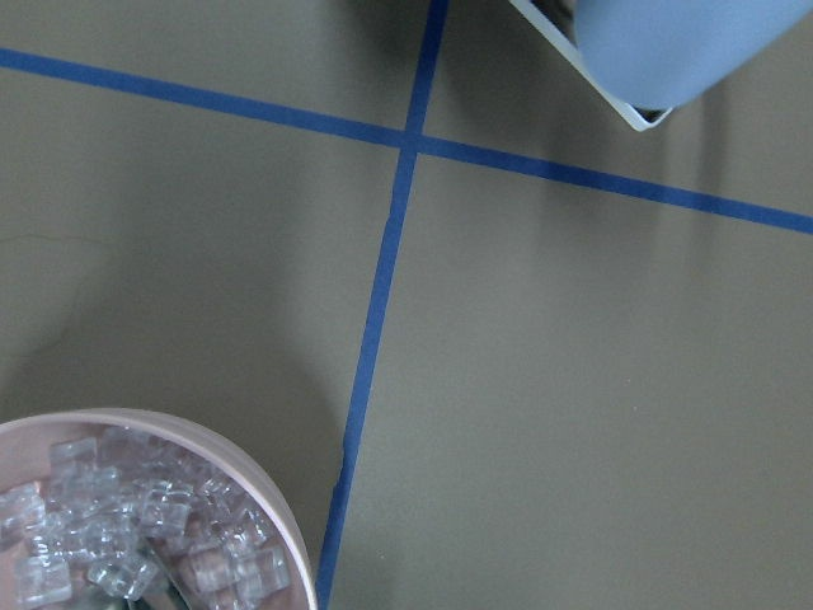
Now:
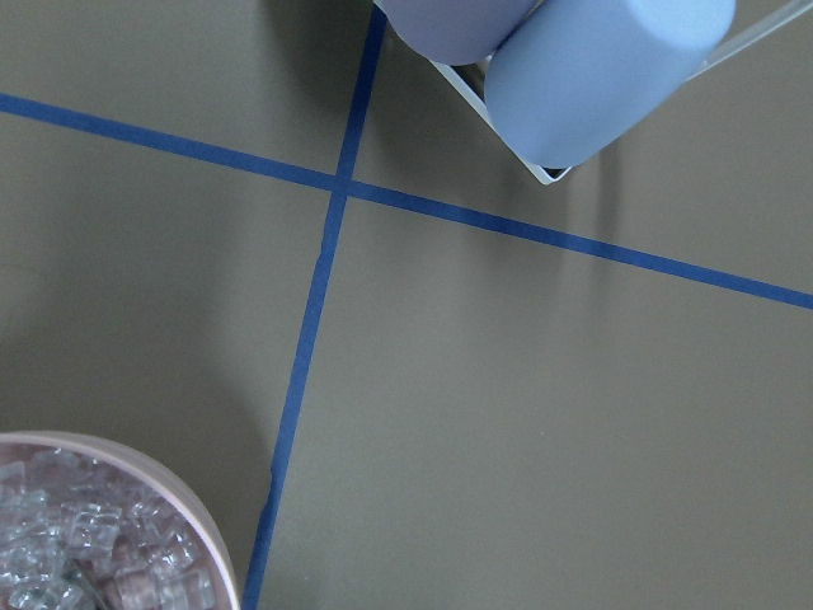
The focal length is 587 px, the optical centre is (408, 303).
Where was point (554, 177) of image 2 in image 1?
[650, 121]
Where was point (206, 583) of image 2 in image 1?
[280, 562]
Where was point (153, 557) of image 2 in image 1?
[225, 534]
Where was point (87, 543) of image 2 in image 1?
[159, 521]
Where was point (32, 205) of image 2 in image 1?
[94, 174]
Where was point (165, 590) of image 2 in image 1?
[239, 568]
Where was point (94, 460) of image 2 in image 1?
[163, 438]
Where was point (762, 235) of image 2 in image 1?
out of view
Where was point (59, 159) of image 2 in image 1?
[118, 125]
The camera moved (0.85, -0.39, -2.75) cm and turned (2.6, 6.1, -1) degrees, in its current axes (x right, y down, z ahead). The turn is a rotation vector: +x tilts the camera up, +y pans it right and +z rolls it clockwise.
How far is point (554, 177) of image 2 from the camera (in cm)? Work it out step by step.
In image 1: (650, 121)
Lens distortion: small
With the camera's turn undone = (650, 121) rotated by (-2.6, -6.1, 1) degrees = (580, 159)
Disparity in x = 580 − 554 = 26 px
Pixels from centre = 580 − 408 = 172 px
Depth = (focal length × move right − pixels from centre × move ahead) ÷ disparity = (587 × 0.85 − 172 × (-2.75)) ÷ 26 = (498.95 − (-473)) ÷ 26 = 971.95 ÷ 26 = 37.4 cm
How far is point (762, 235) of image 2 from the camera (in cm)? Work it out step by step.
In image 1: out of view, so can't triangulate
Depth by eye ≈ 40.7 cm
